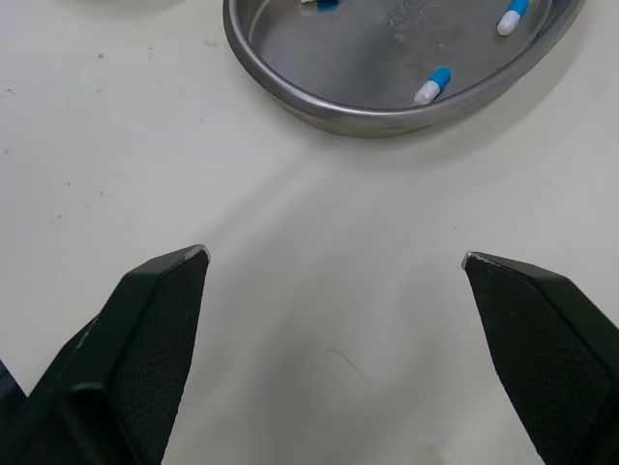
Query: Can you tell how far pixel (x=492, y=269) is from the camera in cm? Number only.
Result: 8.9
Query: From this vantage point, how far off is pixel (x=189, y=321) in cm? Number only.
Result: 8.7
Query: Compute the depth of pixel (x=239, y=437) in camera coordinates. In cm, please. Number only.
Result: 11.8
